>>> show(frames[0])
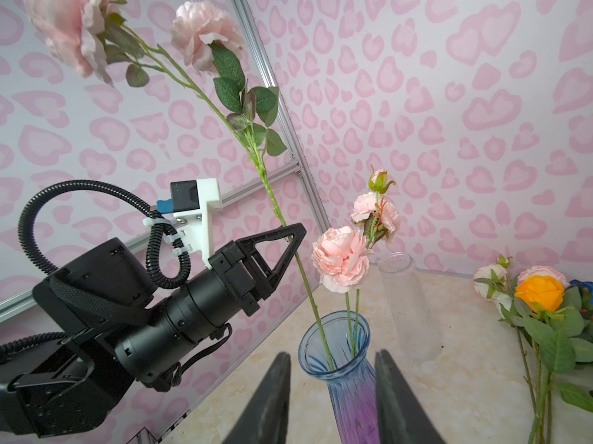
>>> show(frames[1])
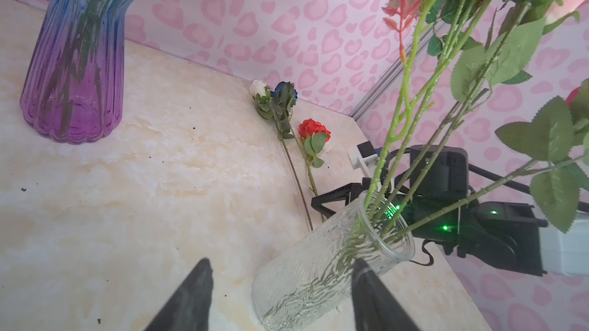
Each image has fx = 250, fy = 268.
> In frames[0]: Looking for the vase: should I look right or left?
right
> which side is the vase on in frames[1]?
left
